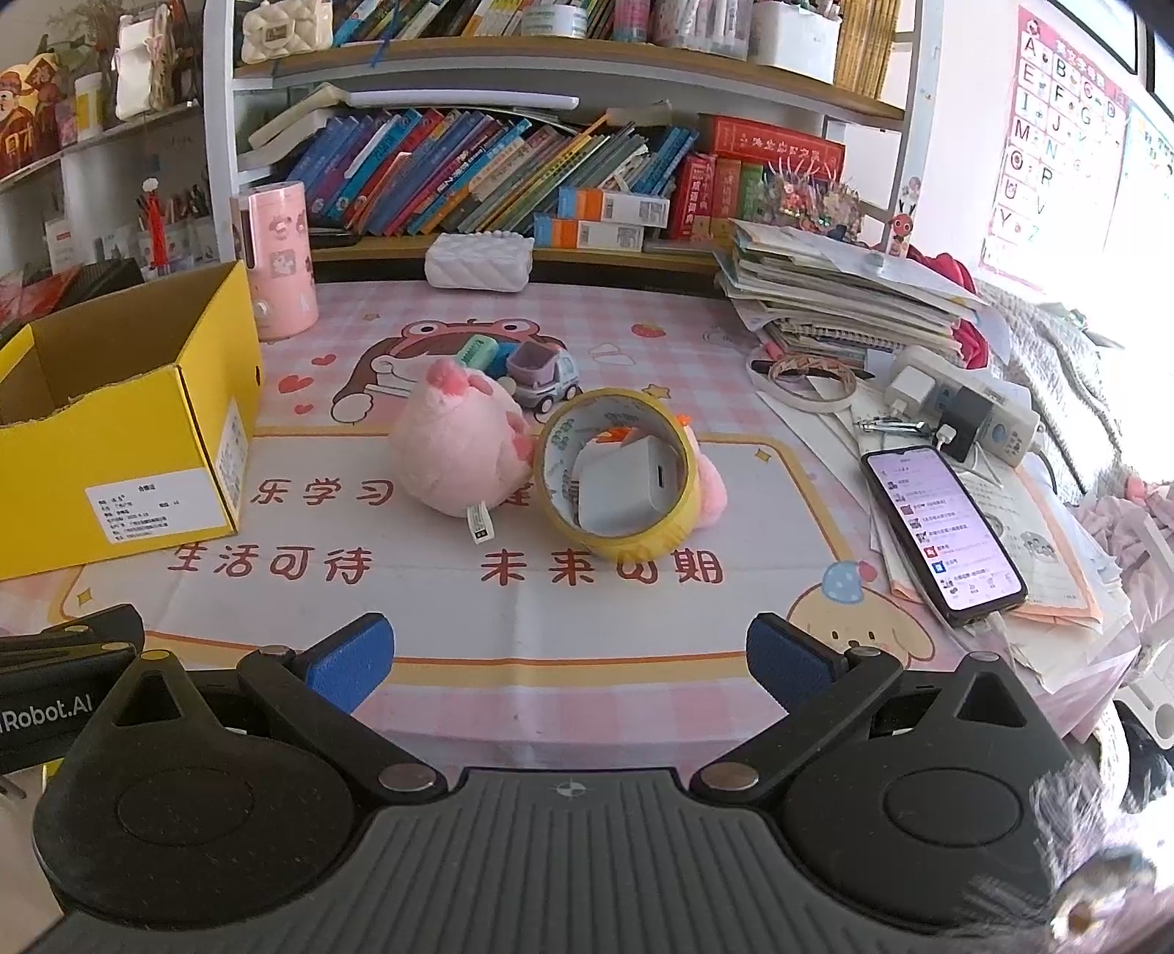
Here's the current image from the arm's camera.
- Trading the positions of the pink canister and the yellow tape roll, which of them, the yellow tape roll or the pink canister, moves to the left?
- The yellow tape roll.
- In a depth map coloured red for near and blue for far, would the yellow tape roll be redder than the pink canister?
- Yes.
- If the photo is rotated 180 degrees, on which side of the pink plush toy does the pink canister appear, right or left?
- Right.
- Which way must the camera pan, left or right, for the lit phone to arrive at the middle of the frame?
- Right.
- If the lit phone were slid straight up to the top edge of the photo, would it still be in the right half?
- Yes.
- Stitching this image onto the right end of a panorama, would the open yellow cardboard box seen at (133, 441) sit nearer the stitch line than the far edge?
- Yes.
